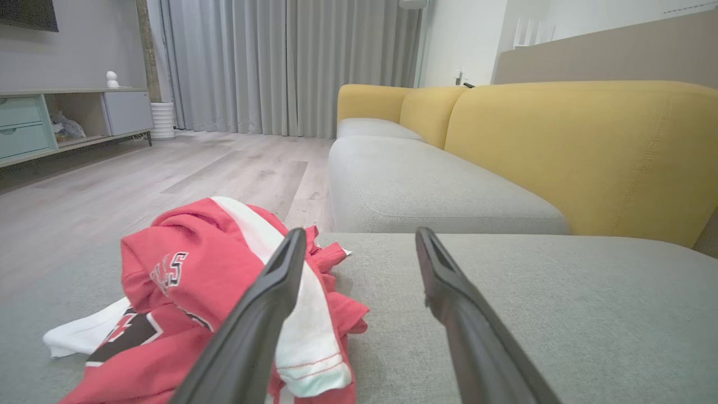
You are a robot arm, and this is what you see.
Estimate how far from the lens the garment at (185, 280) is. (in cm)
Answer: 14.4
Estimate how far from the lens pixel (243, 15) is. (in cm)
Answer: 296.9
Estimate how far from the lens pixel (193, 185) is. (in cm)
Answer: 159.5
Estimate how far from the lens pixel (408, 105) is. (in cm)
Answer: 239.2
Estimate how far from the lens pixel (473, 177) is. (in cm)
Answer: 81.5
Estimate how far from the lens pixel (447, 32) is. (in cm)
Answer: 239.4
